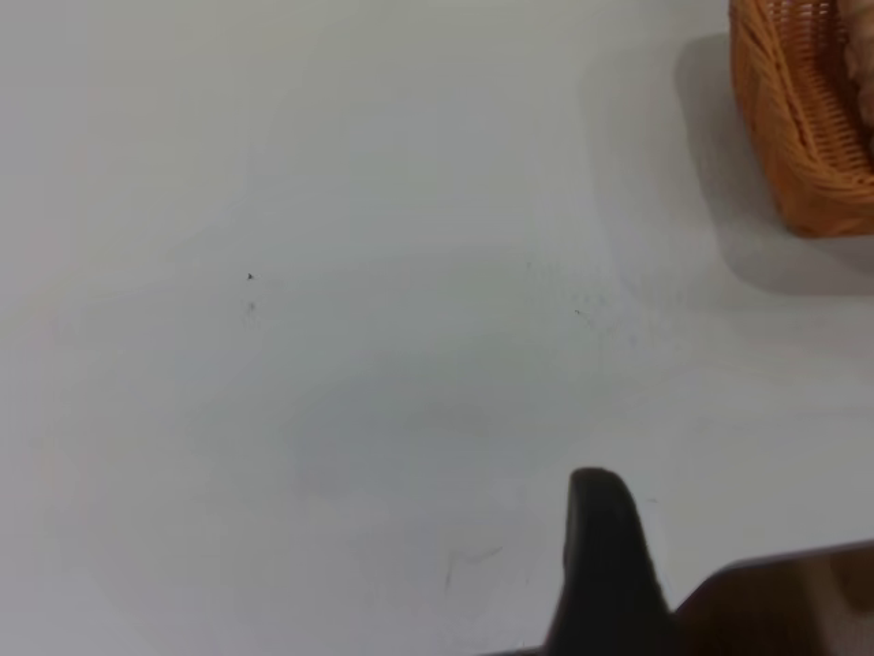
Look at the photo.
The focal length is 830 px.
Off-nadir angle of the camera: 28°
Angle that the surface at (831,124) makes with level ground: 4°
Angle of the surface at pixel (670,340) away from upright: 90°
